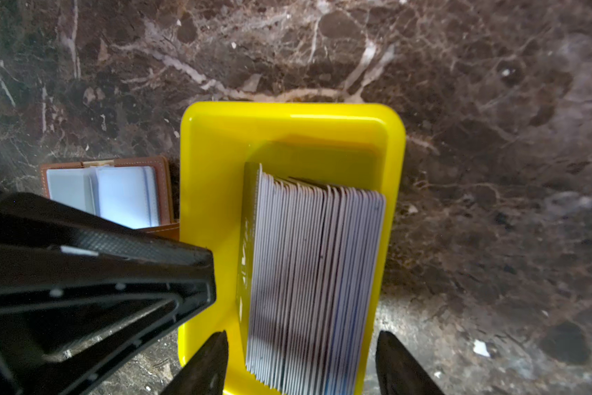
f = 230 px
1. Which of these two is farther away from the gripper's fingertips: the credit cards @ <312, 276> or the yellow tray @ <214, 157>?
the yellow tray
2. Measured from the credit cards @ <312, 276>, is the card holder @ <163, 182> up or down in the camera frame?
up
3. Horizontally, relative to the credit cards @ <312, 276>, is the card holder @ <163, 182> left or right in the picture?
left
